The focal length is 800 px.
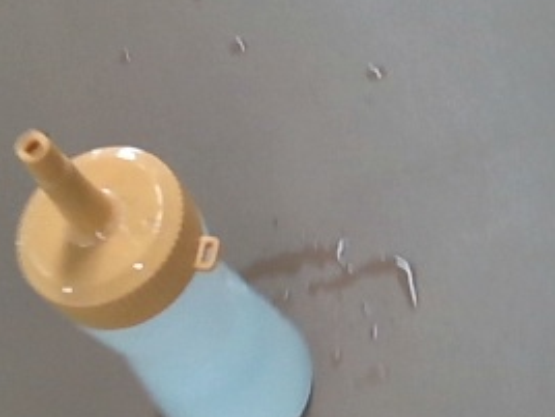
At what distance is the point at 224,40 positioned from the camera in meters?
0.46

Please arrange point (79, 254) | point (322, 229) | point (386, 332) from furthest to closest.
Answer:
point (322, 229)
point (386, 332)
point (79, 254)

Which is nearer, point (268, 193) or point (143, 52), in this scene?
point (268, 193)

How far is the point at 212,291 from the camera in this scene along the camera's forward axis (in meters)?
0.26

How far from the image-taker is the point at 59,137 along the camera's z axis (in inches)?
17.92

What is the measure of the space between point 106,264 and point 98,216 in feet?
0.04

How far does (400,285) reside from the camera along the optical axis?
368 mm

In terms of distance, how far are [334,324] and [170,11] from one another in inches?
8.95

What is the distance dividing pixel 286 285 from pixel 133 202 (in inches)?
6.60

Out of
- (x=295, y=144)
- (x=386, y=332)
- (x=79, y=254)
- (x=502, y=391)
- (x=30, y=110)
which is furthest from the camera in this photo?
(x=30, y=110)

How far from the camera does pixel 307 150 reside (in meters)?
0.41

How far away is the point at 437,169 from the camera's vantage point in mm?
392

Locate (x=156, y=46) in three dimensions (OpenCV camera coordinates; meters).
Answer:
(-0.072, -0.095, 0.473)

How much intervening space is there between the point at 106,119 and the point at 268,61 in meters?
0.10

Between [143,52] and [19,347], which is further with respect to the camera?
[143,52]

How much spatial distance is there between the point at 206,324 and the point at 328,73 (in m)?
0.21

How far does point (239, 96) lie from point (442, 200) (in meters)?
0.13

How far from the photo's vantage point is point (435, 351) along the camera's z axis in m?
0.35

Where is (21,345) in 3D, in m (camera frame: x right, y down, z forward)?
(-0.129, 0.069, 0.393)

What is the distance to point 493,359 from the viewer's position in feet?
1.12

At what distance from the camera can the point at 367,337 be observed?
35.9 cm

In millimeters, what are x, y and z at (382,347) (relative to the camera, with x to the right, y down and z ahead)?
(45, 61, 355)

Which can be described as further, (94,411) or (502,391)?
(94,411)
